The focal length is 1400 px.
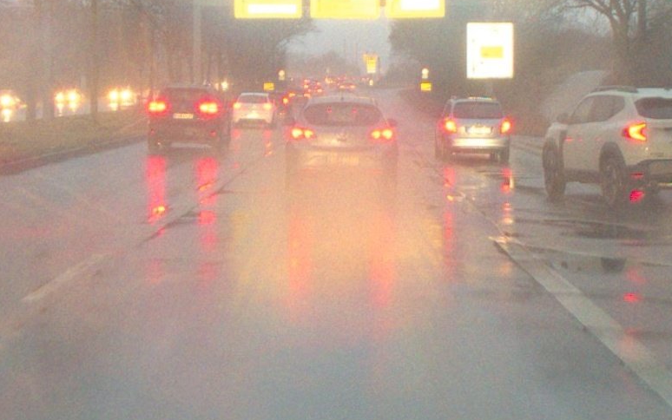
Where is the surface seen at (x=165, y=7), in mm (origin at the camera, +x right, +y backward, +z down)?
(-8795, -71900, -9945)

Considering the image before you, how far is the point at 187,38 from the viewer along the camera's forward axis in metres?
72.2

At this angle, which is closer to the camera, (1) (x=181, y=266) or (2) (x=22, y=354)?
(2) (x=22, y=354)

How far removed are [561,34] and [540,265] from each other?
11442mm

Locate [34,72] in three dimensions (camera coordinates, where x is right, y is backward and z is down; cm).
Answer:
(-1008, -4693, -439)

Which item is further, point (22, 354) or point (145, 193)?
point (145, 193)

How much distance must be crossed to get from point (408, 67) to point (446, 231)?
8.38 meters

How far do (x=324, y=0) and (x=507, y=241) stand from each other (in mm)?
15257

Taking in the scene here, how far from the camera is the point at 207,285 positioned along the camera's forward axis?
72.9m

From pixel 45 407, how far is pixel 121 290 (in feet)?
12.6

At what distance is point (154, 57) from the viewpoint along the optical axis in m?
72.1

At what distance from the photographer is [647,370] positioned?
811 cm

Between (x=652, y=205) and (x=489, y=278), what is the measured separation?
2153 inches

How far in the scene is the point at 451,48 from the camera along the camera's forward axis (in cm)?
7266

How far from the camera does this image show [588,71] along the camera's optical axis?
72011 mm

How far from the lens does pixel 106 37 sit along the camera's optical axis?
7165cm

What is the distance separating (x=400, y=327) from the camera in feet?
239

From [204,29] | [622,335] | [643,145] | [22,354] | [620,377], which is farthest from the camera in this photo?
[204,29]

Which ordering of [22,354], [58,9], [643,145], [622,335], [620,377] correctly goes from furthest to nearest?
1. [58,9]
2. [643,145]
3. [622,335]
4. [22,354]
5. [620,377]

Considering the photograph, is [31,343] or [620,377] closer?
[620,377]

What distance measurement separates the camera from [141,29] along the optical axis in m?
71.8

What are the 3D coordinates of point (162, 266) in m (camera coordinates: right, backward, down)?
(-8.89, -72.70, 2.75)

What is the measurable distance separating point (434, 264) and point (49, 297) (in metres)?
63.0
